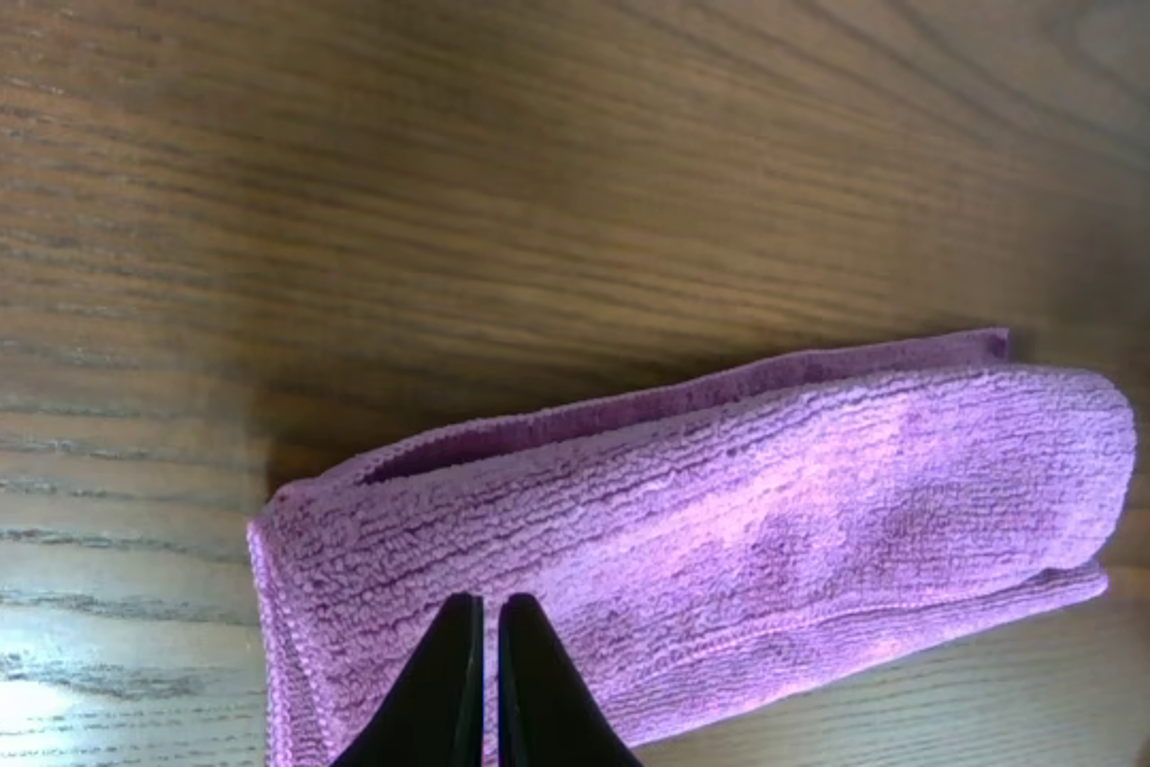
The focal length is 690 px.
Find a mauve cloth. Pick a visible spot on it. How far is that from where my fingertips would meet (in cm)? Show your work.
Where the fingertips would meet: at (480, 630), depth ≈ 9.5 cm
Mauve cloth: at (767, 523), depth ≈ 22.2 cm
Ahead = object depth - fingertip depth = 22.2 - 9.5 = 12.7 cm
Right of the fingertips ≈ 9.1 cm
Down from the fingertips ≈ 1.1 cm
Straight-line distance = √(ahead² + right² + down²) = √(12.7² + 9.1² + 1.1²) = 15.7 cm
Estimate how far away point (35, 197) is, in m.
0.15
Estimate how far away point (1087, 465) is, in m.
0.24
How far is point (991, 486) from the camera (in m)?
0.24
